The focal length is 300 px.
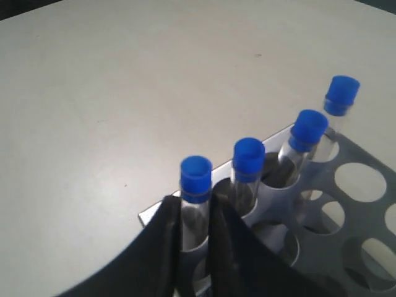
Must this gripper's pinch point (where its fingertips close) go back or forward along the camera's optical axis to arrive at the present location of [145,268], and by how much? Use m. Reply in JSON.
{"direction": "back", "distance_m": 0.051}

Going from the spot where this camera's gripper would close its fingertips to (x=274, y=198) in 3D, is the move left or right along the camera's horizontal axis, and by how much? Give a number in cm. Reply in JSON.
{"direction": "right", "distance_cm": 3.5}

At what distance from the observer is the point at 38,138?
32.2cm

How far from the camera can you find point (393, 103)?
0.294 meters

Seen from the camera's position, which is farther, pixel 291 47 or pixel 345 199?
pixel 291 47

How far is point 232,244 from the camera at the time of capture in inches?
3.22

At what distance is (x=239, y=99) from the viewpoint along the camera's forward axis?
32.7 cm

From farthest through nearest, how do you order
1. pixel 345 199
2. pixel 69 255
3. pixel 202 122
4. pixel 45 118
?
1. pixel 45 118
2. pixel 202 122
3. pixel 69 255
4. pixel 345 199

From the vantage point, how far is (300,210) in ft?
0.453

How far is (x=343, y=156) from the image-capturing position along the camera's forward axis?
0.151 meters

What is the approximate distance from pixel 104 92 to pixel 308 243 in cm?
30.3

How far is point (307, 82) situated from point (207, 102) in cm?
11.1

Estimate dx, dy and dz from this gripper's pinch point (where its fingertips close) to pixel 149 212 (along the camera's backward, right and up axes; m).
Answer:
(-0.022, -0.022, -0.004)

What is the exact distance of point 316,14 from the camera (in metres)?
0.436

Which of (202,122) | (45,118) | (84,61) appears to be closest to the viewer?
(202,122)

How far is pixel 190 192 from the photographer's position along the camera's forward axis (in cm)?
10.2

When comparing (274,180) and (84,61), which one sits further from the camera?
(84,61)

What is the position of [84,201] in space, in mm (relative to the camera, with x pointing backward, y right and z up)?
(-258, -95, -56)

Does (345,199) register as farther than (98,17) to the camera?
No

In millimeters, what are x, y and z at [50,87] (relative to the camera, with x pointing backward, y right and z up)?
(-387, -184, 61)

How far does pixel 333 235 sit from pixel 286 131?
0.196ft

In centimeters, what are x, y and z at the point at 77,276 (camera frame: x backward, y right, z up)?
(-21.4, -8.3, -9.8)

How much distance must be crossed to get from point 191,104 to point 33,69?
0.246 meters

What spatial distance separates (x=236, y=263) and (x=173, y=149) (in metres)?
0.217

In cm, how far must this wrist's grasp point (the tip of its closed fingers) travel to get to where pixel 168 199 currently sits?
1.6

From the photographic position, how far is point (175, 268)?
96 mm

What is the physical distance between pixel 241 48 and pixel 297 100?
0.397 ft
